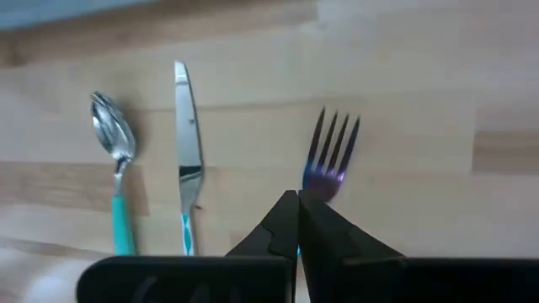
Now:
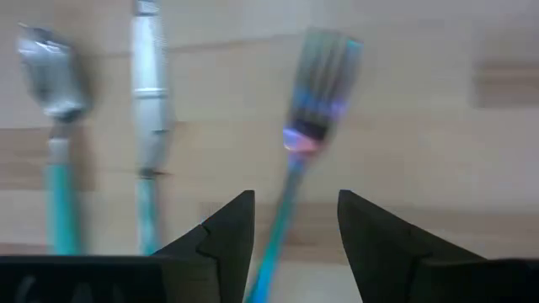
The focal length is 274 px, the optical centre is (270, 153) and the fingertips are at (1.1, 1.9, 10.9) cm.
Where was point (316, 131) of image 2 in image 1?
[328, 183]
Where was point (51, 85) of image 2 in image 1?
[113, 140]
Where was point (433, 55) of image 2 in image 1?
[433, 124]
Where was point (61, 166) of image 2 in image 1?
[119, 197]
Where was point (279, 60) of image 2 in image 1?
[297, 122]
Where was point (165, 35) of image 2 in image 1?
[198, 100]
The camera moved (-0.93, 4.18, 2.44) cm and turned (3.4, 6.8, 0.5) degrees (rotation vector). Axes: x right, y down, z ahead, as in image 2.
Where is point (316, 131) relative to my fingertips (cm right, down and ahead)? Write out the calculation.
Match in image 1: (328, 183)
Lens distortion: small
With the camera's turn undone = (328, 183) rotated by (-3.4, -6.8, -0.5) degrees = (295, 199)
Disparity in y = 199 - 131 = 68 px
Pixels from centre = 199 - 153 = 46 px
Depth = (focal length · move down - pixels from centre · move ahead) / disparity = (274 · 4.18 - 46 · 2.44) / 68 = (1145.32 - 112.24) / 68 = 1033.08 / 68 = 15.2 cm
Right of the camera = (x - centre x) · depth / focal length = (316 - 270) · 15.2 / 274 = 2.6 cm
Down from the camera = (y - centre y) · depth / focal length = (131 - 153) · 15.2 / 274 = -1.2 cm
From the fingertips = (right, down, depth) - fingertips = (2.6, -1.2, 15.2) - (1.1, 1.9, 10.9) = (1.5, -3.1, 4.3) cm
Between the fingers? no
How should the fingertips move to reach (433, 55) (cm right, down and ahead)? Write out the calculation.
Match in image 1: (433, 124)
Lens distortion: small
With the camera's turn undone = (433, 124) rotated by (-3.4, -6.8, -0.5) degrees = (391, 140)
Disparity in y = 140 - 55 = 85 px
Pixels from centre = 140 - 153 = -13 px
Depth = (focal length · move down - pixels from centre · move ahead) / disparity = (274 · 4.18 - (-13) · 2.44) / 85 = (1145.32 - (-31.72)) / 85 = 1177.04 / 85 = 13.8 cm
Right of the camera = (x - centre x) · depth / focal length = (433 - 270) · 13.8 / 274 = 8.2 cm
Down from the camera = (y - centre y) · depth / focal length = (55 - 153) · 13.8 / 274 = -4.9 cm
From the fingertips = (right, down, depth) - fingertips = (8.2, -4.9, 13.8) - (1.1, 1.9, 10.9) = (7.1, -6.8, 2.9) cm
Between the fingers? no
